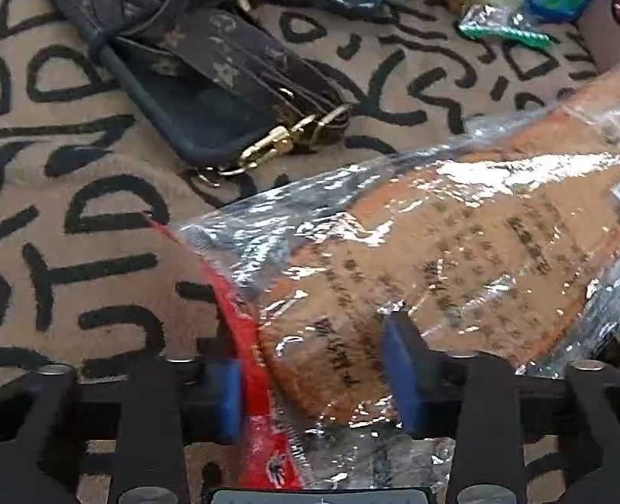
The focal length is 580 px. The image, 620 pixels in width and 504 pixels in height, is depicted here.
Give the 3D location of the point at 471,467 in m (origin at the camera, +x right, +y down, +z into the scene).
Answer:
(0.021, 0.029, 0.070)

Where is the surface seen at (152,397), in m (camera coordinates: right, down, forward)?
(-0.025, 0.023, 0.087)

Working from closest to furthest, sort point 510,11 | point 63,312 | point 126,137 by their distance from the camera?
point 63,312 < point 126,137 < point 510,11

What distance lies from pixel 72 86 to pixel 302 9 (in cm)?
11.3

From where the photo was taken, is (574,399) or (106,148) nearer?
(574,399)

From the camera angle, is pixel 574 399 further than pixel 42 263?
No

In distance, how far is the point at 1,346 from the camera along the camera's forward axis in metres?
0.16

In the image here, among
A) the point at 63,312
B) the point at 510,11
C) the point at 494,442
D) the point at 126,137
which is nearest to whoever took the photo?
the point at 494,442

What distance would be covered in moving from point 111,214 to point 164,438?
0.12 m

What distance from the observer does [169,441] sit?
7.6 centimetres

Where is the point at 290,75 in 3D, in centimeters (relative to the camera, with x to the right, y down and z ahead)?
(-0.7, -6.7, 21.1)

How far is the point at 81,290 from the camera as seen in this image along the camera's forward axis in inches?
6.79

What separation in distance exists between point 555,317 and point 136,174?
14.3 centimetres

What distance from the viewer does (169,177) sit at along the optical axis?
0.20 m

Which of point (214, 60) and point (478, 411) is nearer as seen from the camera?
point (478, 411)

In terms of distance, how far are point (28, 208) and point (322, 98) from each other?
0.371ft

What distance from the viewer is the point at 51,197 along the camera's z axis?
0.18 m

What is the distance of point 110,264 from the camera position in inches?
7.03

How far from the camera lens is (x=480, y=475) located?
6.8 cm

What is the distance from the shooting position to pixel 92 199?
18.6 centimetres

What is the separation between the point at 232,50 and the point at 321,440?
14.2cm

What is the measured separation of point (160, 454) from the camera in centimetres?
7.4

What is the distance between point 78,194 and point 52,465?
13.0 cm
